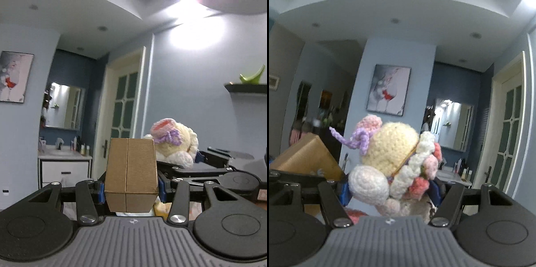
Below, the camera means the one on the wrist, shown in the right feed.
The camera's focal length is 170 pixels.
The camera depth at the crocheted toy at <392, 162> is 0.112 m.
The camera is separated from the spot at pixel <290, 212> by 0.052 m.
The photo places the spot at pixel <447, 140> at a depth of 2.284 m.
Comparing the spot at pixel <339, 213> and the spot at pixel <445, 140>, the smaller distance from the camera belongs to the spot at pixel <339, 213>.
The direct distance between the crocheted toy at <392, 162> and the spot at pixel <332, 196> works out to 0.048 m.
Of the spot at pixel <332, 196> and the spot at pixel <287, 227>, the shallower in depth is the spot at pixel <287, 227>.
